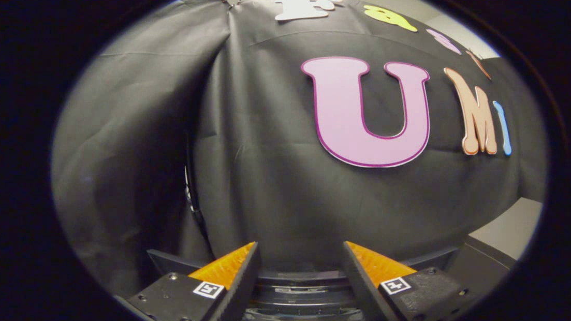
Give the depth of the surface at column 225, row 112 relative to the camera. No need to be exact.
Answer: Maybe 12 inches.
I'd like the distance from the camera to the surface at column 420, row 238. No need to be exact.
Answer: About 10 inches from the camera.
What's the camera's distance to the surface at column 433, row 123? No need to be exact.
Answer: Roughly 10 inches from the viewpoint.
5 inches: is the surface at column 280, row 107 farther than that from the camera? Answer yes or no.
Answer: yes
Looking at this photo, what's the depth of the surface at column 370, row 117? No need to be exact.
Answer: 11 inches, roughly.
